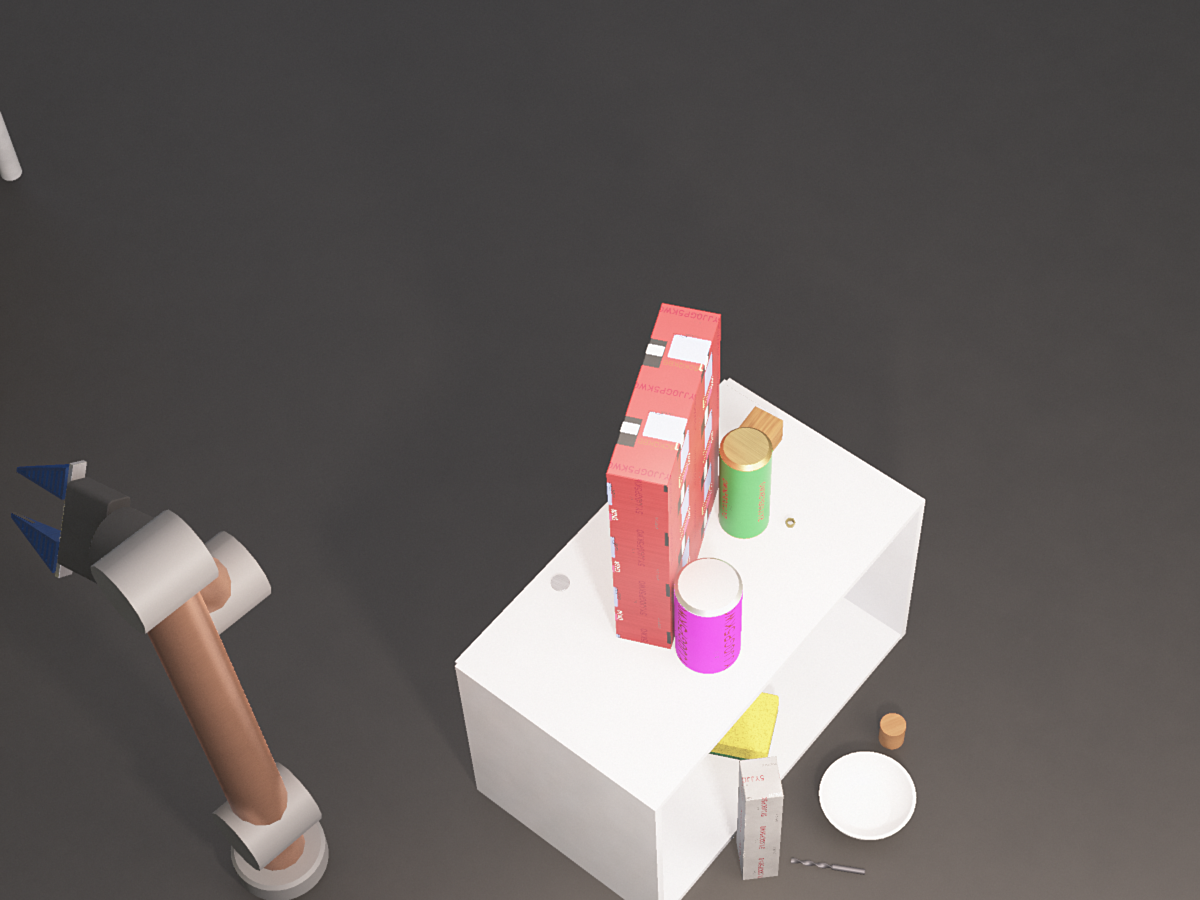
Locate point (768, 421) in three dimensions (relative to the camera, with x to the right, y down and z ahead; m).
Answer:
(0.177, -0.030, 2.396)

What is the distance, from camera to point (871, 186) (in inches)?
117.46

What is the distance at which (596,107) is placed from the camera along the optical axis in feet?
10.103

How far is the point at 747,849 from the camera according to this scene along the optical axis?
2377mm

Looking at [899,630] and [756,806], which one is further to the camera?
[899,630]

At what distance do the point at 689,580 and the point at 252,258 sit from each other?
39.53 inches

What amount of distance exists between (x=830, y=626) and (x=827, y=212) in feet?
2.045

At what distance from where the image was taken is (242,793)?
2295mm

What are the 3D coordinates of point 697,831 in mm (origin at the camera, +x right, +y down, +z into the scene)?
(105, 412, 2465)

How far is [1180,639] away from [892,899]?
0.465 m

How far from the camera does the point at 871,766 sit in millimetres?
2490

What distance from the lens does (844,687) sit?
2.558 meters

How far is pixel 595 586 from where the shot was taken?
233.0 cm

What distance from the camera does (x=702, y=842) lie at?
2457 mm

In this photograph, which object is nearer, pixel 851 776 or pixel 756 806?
pixel 756 806

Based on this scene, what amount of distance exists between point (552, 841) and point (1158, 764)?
668mm

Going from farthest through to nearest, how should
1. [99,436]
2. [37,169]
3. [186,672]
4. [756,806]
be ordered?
[37,169], [99,436], [756,806], [186,672]
